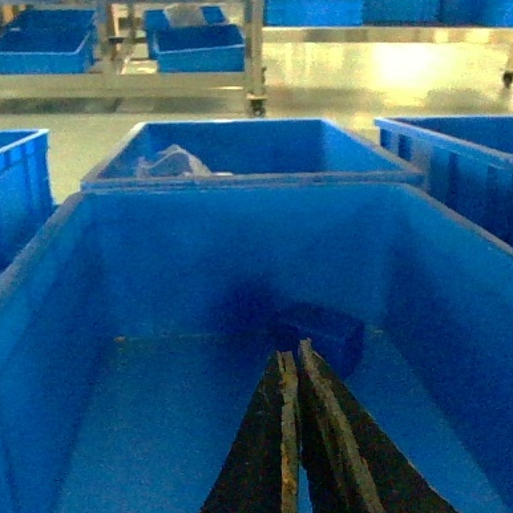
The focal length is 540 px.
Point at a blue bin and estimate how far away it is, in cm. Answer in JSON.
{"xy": [348, 153], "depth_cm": 78.0}
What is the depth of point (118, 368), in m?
0.498
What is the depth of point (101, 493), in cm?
36.8
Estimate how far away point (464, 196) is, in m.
0.652
